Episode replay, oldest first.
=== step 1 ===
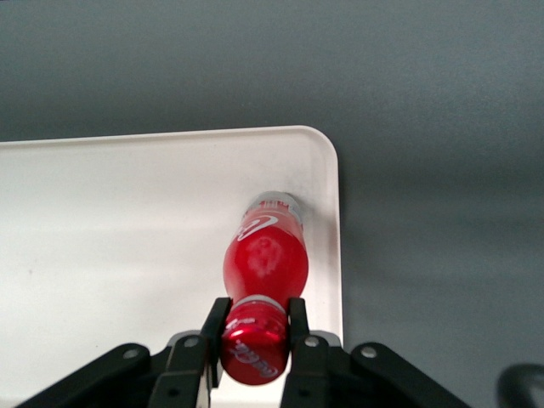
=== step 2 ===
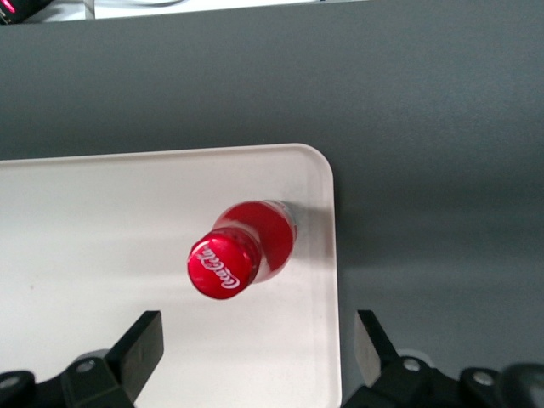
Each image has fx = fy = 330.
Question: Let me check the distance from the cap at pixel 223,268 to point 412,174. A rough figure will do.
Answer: 220 millimetres

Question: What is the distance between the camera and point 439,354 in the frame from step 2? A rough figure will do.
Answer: 302 millimetres

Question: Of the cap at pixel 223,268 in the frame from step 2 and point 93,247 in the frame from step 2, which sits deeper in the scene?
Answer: Point 93,247 in the frame from step 2

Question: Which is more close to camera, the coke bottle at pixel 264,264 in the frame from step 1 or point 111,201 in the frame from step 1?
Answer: The coke bottle at pixel 264,264 in the frame from step 1

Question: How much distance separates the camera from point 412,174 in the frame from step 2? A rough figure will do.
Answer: 301 millimetres

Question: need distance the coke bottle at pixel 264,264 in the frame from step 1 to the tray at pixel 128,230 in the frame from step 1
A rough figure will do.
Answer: 199 millimetres

